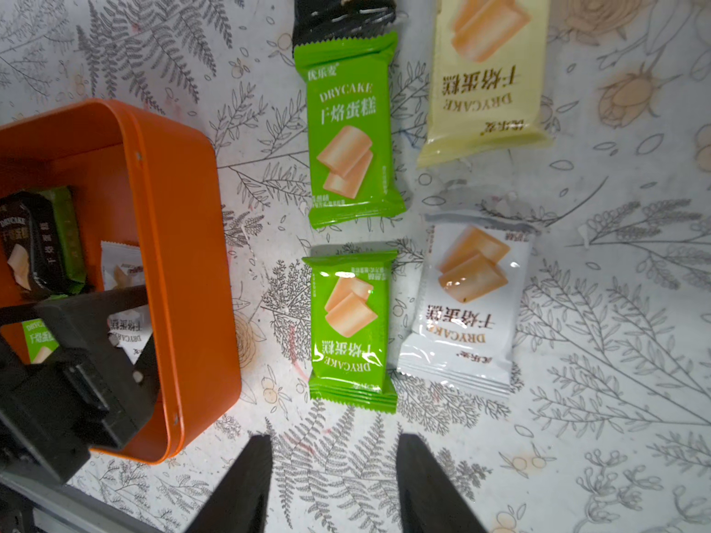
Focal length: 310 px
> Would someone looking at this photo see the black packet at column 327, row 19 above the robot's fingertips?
Yes.
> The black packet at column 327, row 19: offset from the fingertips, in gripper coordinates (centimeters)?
You'd move 0.5 cm to the left, 12.5 cm up and 12.3 cm forward.
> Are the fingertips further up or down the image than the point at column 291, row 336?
The fingertips are further down in the image.
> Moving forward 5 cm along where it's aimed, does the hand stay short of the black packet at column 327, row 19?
Yes.
